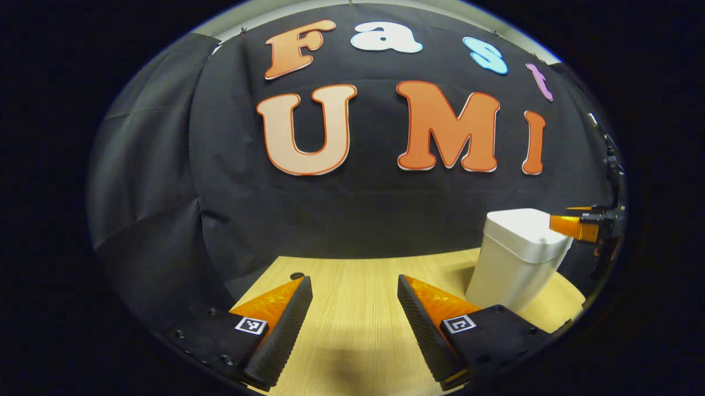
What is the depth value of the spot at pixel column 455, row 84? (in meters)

About 0.391 meters.

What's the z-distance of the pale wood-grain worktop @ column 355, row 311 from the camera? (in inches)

About 14.9 inches.

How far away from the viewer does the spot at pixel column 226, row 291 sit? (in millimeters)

About 500 millimeters.

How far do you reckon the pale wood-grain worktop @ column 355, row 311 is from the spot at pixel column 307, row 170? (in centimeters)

About 46.5 centimeters.

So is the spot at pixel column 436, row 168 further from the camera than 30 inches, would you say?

No.

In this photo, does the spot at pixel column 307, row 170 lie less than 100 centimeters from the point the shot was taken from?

Yes.

